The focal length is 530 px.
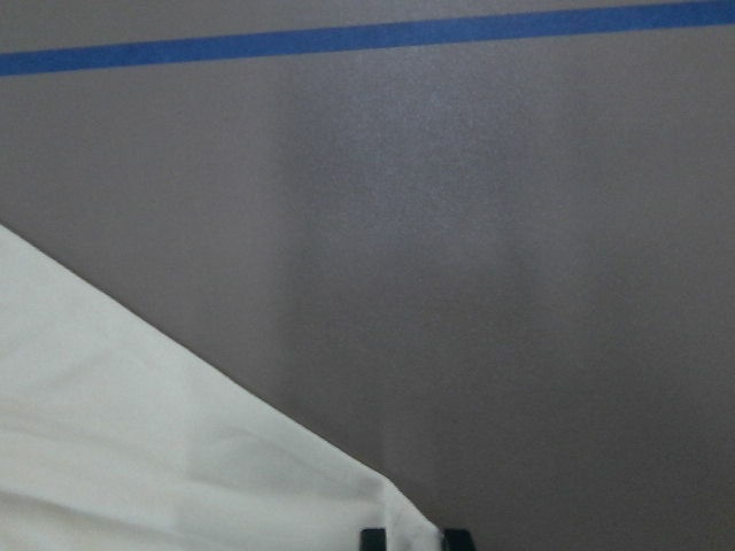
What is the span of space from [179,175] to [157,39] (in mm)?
59

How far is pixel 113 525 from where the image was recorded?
16.8cm

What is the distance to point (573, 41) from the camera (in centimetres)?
19.0

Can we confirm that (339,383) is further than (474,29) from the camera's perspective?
No

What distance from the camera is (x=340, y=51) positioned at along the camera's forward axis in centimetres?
19.8

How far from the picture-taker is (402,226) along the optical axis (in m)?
0.182

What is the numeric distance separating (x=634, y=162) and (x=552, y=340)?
67 mm

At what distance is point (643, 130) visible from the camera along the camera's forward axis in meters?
0.181

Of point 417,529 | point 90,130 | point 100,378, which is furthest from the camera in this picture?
point 90,130

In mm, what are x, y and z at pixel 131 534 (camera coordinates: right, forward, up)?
(-75, 167, -82)

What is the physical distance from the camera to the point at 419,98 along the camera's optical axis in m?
0.191

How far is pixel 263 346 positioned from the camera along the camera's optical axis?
0.582 ft

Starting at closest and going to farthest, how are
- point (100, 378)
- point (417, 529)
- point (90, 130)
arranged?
point (417, 529)
point (100, 378)
point (90, 130)

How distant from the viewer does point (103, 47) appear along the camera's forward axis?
0.209m

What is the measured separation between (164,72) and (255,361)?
0.117 metres

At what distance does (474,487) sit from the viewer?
0.162 meters

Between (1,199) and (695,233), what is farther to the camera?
(1,199)

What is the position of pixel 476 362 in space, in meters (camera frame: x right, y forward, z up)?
(0.034, 0.170, -0.028)

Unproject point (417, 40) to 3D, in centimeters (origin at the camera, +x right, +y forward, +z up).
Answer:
(1.8, 19.6, 8.6)

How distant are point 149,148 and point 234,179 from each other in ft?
0.118

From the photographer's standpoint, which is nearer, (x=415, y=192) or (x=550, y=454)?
(x=550, y=454)

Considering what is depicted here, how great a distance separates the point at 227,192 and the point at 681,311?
156 mm

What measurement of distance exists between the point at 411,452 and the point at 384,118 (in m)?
0.115
